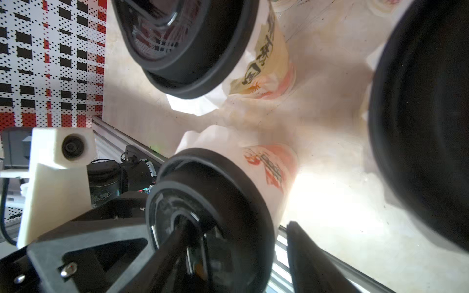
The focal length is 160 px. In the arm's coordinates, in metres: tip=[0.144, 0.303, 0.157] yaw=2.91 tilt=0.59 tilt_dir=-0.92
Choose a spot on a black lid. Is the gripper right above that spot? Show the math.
Black lid: at (186, 39)
Going straight down, the gripper lands at: (237, 237)
Gap right in the image ≈ -0.011 m
Gap up in the image ≈ 0.093 m
Image right, in the arm's axes = (cos(yaw), sin(yaw)) = (cos(2.91), sin(2.91)) = (-0.973, 0.230)
Image up, in the arm's axes = (-sin(yaw), cos(yaw)) = (-0.230, -0.973)
Move = gap right · image right + gap up · image up = -0.011 · (-0.973, 0.230) + 0.093 · (-0.230, -0.973) = (-0.011, -0.093) m
New position = tip + move = (0.144, 0.303) + (-0.011, -0.093) = (0.133, 0.210) m
Length of the move = √((-0.011)² + (-0.093)²) = 0.094 m
Lined up (within 0.02 m)? 0.094 ≥ 0.02, so no
